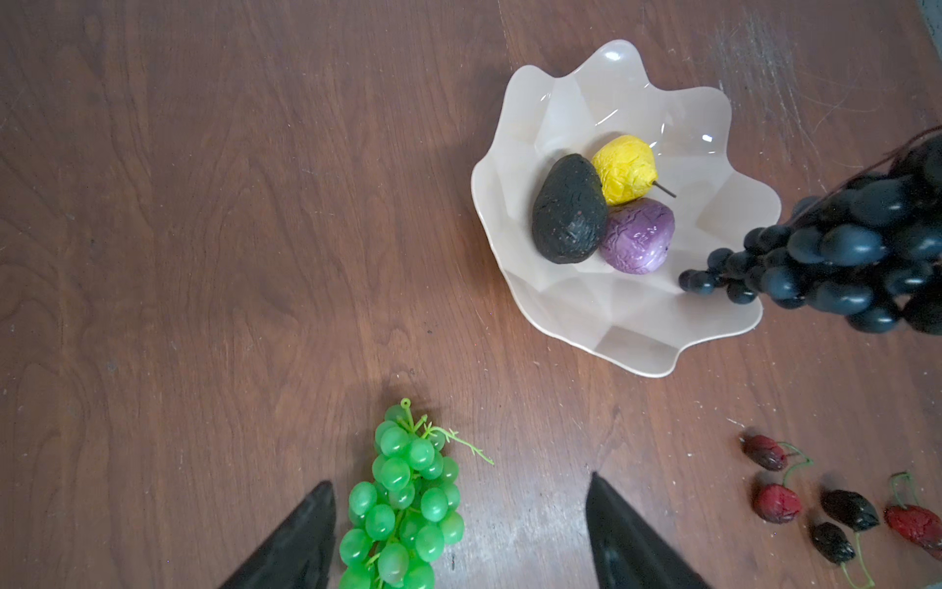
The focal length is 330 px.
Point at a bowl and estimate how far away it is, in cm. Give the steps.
Position in the image: (633, 320)
Edge pixels: (559, 78), (694, 343)
Apparent size = sqrt((694 - 559)^2 + (343 - 78)^2) = 297 px
True size: about 23.2 cm
Depth = focal length * true size / apparent size = 330 * 23.2 / 297 = 25.8 cm
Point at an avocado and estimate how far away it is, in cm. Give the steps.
Position in the image: (570, 211)
Edge pixels: (566, 263), (574, 154)
Apparent size = sqrt((574 - 566)^2 + (263 - 154)^2) = 109 px
True size: about 8.6 cm
Depth = focal length * true size / apparent size = 330 * 8.6 / 109 = 26.0 cm
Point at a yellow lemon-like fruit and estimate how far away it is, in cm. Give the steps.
Position in the image: (623, 162)
Edge pixels: (615, 139), (637, 198)
Apparent size = sqrt((637 - 615)^2 + (198 - 139)^2) = 63 px
True size: about 5.2 cm
Depth = focal length * true size / apparent size = 330 * 5.2 / 63 = 27.2 cm
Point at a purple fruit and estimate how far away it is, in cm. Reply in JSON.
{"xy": [639, 231], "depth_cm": 26.3}
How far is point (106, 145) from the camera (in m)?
0.27
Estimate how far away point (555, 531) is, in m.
0.27
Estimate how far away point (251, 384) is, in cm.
25.7
